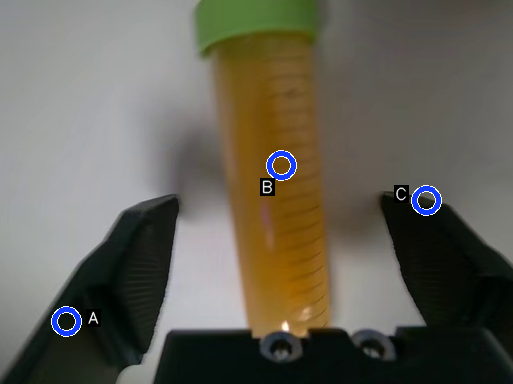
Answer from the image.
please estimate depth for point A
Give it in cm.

~5.6 centimeters

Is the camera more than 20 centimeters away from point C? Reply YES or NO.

NO

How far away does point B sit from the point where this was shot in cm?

~9.6 centimeters

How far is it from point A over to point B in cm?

~6.5 centimeters

